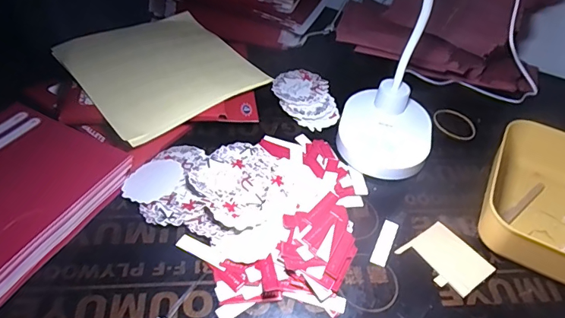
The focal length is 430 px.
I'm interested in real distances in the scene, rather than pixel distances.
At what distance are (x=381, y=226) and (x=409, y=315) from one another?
103 millimetres

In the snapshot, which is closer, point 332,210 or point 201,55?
point 332,210

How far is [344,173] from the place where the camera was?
0.53 meters

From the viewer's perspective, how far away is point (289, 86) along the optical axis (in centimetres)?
62.4

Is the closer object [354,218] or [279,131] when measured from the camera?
[354,218]

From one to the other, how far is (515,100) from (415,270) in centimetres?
37.2

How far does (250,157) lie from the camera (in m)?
0.54

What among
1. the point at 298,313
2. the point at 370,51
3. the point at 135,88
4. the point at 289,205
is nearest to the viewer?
the point at 298,313

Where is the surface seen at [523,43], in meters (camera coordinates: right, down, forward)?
(0.429, -0.205, 0.768)

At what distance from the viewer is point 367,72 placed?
0.73m

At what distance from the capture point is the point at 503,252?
449 millimetres

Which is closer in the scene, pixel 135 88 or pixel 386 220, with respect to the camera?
pixel 386 220

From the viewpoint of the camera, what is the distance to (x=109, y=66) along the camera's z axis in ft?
1.86

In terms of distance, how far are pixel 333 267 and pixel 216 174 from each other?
0.17 m

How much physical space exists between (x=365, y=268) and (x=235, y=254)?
0.14 metres

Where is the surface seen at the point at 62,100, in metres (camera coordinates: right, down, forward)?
(-0.283, -0.076, 0.554)

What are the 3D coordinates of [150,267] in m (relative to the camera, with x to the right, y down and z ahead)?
(-0.131, 0.108, 0.429)

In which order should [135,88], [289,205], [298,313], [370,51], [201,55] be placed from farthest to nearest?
[370,51] > [201,55] > [135,88] > [289,205] > [298,313]

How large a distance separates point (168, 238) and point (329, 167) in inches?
8.22

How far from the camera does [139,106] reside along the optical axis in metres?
0.54

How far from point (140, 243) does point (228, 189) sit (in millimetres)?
108

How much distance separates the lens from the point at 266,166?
1.727 feet

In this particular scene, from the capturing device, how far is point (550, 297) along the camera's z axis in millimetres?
442
